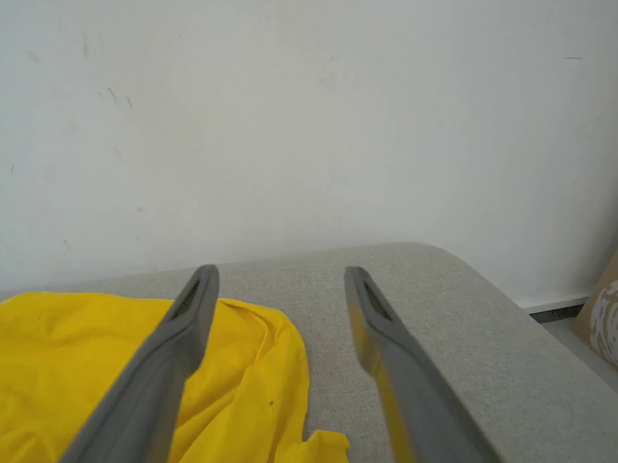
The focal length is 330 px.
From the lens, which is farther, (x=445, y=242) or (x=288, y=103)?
(x=445, y=242)

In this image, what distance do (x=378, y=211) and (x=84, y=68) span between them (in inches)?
17.79

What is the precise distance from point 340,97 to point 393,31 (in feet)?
0.329

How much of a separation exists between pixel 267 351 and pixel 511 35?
1.658ft

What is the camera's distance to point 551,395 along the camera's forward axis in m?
0.276

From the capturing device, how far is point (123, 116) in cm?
40.9

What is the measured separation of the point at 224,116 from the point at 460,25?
326 mm

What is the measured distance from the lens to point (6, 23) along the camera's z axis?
1.106 ft

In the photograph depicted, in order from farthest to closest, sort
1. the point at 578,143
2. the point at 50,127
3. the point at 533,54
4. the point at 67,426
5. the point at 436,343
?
1. the point at 578,143
2. the point at 533,54
3. the point at 50,127
4. the point at 436,343
5. the point at 67,426

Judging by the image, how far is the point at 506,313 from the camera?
1.201 feet

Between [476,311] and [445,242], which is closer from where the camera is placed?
[476,311]

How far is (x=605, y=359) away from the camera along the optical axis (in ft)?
2.326

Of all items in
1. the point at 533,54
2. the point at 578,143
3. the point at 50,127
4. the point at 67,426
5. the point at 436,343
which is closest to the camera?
the point at 67,426

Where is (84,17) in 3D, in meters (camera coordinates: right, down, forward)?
(-0.256, -0.245, 0.351)

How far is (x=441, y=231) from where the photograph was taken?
59.8cm

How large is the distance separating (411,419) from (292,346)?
0.211 m

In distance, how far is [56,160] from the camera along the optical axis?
419mm

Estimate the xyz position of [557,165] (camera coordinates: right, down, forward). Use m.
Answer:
(0.411, -0.110, 0.578)

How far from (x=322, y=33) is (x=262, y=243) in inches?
12.12

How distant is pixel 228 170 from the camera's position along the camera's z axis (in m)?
0.469

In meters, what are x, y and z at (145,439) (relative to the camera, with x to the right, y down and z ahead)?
(-0.030, 0.038, 0.058)

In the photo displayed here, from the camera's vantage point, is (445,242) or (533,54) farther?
(445,242)

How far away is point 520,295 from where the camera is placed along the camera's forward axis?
74.3 cm
